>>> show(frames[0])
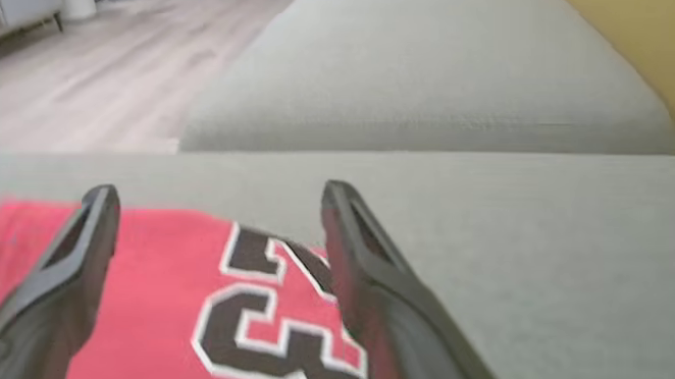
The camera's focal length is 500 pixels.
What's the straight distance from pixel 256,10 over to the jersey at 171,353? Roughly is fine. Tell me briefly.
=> Looks like 2762 mm.
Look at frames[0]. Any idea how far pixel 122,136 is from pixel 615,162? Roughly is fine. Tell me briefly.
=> Around 1279 mm.
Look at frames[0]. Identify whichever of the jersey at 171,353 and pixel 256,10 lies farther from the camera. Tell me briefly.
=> Pixel 256,10, I'd say.
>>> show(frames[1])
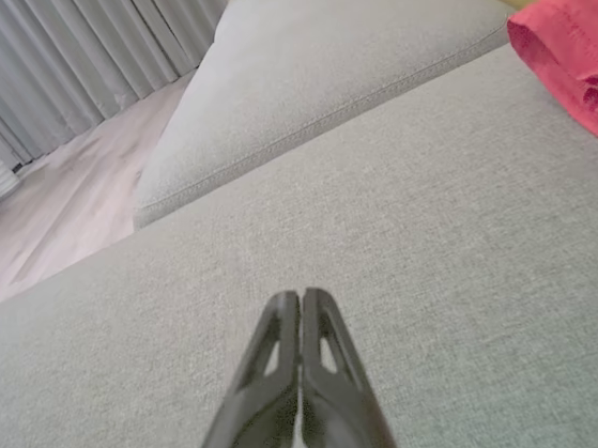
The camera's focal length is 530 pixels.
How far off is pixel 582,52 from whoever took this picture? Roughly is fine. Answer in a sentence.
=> It's about 257 mm away.
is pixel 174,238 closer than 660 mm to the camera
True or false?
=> True.
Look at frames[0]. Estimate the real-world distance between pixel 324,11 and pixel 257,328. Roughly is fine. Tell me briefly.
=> Around 814 mm.
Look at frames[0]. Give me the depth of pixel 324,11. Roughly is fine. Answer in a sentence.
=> It's roughly 920 mm from the lens.
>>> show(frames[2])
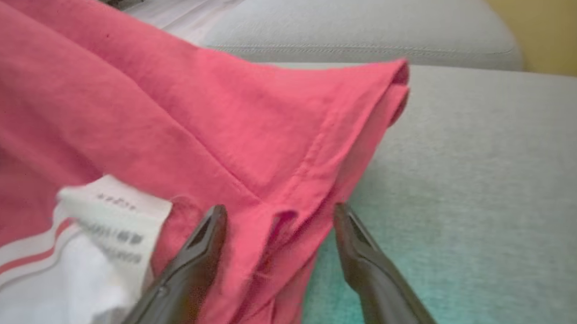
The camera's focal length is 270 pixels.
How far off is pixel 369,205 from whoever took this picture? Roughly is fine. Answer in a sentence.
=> The depth is 129 mm.
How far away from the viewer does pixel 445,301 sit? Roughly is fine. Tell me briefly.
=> Approximately 95 mm.
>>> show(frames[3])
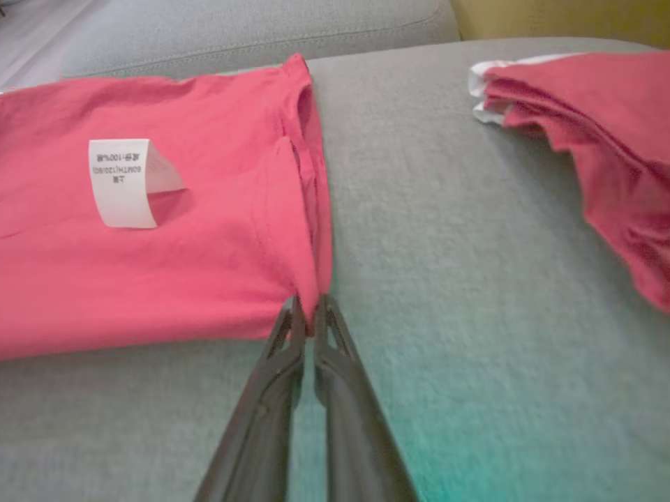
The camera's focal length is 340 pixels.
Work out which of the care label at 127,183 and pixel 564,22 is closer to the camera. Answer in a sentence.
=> The care label at 127,183 is closest.
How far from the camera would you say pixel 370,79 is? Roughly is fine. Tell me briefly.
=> 247 mm.
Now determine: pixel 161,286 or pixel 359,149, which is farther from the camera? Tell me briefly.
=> Looks like pixel 359,149.
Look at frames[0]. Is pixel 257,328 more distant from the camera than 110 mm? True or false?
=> True.
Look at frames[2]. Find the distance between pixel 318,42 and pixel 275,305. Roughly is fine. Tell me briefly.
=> approx 424 mm
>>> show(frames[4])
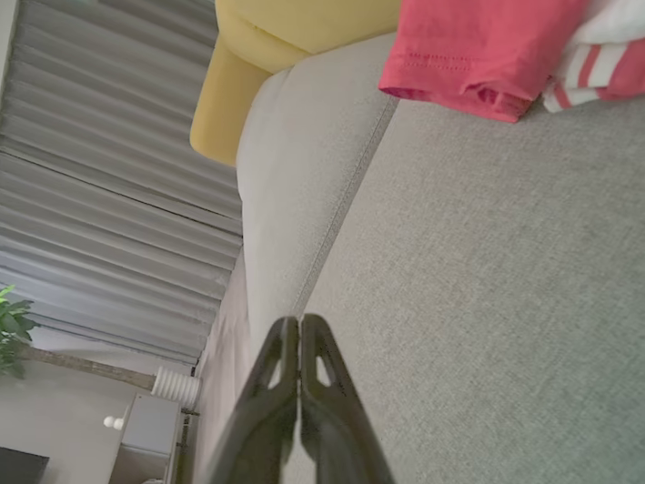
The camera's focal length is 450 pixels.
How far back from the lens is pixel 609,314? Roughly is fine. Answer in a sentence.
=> The depth is 145 mm.
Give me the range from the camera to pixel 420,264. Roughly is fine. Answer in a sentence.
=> It's 249 mm away.
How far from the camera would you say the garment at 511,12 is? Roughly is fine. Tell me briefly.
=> About 197 mm from the camera.
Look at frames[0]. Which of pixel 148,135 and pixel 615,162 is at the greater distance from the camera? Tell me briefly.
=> Probably pixel 148,135.
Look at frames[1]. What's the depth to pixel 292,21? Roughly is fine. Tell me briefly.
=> About 989 mm from the camera.
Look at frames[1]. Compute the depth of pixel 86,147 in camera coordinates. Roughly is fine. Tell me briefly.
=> 3266 mm.
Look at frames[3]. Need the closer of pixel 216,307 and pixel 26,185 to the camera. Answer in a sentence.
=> Pixel 216,307 is closest.
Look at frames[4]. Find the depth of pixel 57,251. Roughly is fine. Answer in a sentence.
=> That's 3584 mm.
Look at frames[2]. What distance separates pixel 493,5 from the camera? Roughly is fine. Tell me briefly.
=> Somewhere near 620 mm.
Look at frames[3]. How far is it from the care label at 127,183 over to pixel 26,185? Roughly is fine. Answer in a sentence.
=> It's about 113 mm.
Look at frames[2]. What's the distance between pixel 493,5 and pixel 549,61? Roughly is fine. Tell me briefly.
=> Close to 284 mm.
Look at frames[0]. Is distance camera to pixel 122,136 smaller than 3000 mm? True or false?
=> True.
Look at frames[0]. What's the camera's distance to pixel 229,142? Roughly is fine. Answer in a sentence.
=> It's roughly 598 mm from the lens.
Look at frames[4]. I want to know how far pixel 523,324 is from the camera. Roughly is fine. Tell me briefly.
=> 172 mm or so.
